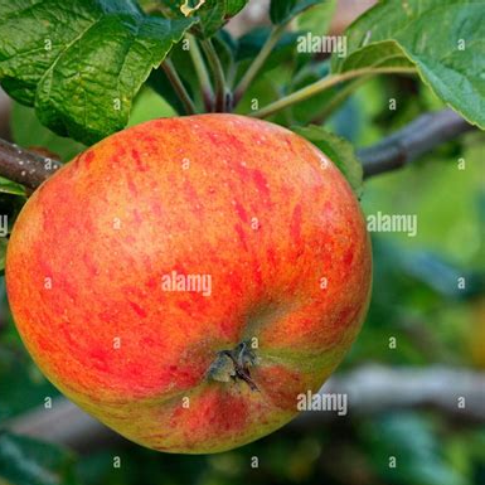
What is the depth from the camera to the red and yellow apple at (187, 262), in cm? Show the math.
Edges: (5, 283), (371, 283)
Real size across the line of sight: about 7.0 cm
Size in the image = 371 - 5 = 366 px
Focal length: about 1930 px
Depth = focal length * real size / size in the image = 1930 * 7.0 / 366 = 36.9 cm
